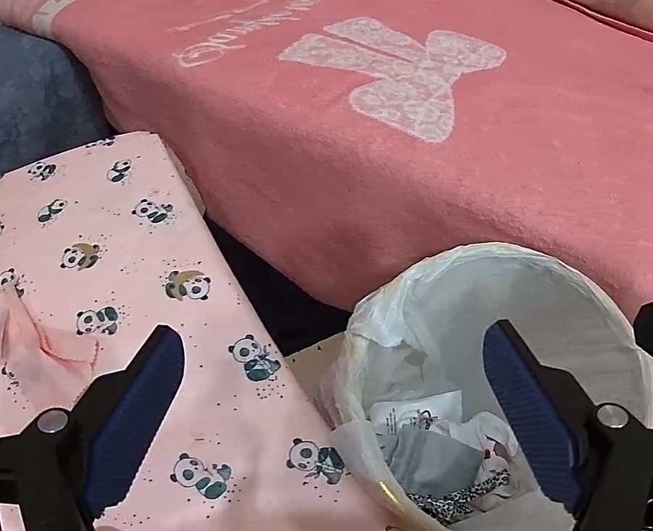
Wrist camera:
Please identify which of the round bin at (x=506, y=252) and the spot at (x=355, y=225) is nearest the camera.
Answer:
the round bin at (x=506, y=252)
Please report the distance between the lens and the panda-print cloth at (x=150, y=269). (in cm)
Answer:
about 33.0 cm
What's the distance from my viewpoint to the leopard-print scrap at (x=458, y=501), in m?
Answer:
about 0.381 m
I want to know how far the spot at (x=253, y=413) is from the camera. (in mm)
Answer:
about 271 mm
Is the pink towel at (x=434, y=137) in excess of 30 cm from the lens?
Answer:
yes
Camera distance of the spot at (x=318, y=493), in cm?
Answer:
about 24.2 cm
